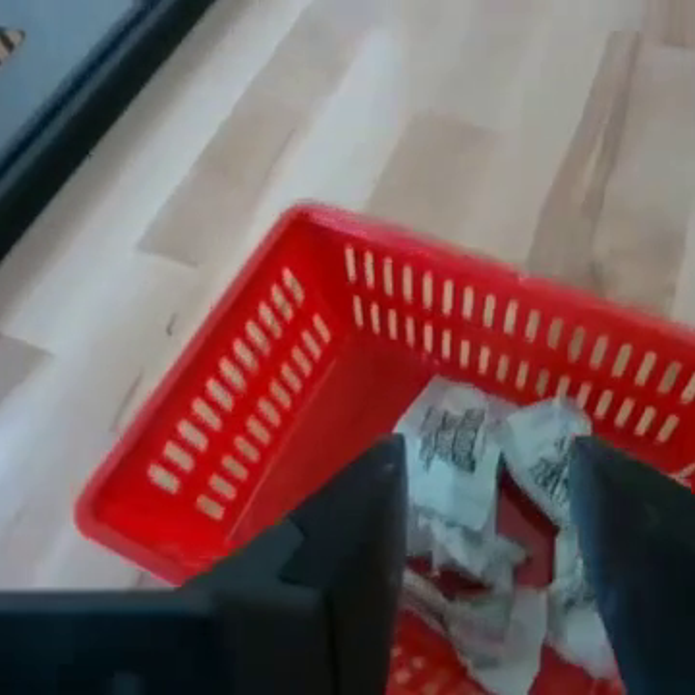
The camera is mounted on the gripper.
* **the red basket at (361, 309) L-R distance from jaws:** Left 3.6 centimetres
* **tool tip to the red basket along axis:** 11.5 centimetres
